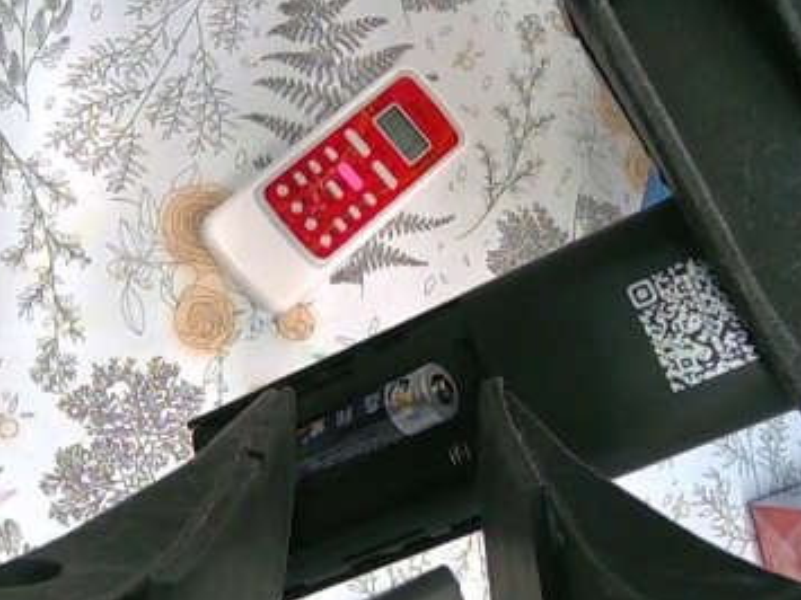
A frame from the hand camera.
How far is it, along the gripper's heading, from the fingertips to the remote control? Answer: 189 millimeters
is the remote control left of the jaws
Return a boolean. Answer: true
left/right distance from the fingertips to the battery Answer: right 5 millimeters
